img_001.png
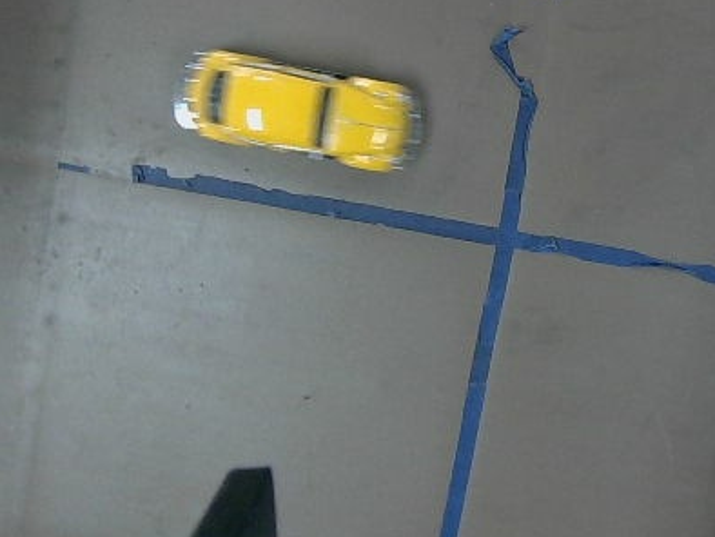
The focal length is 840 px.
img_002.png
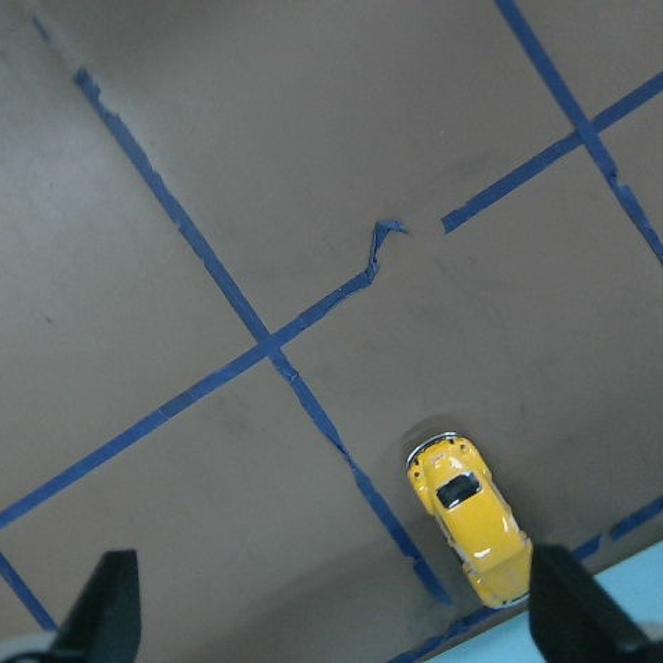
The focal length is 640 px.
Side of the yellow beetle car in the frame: right.
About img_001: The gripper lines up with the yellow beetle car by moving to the left.
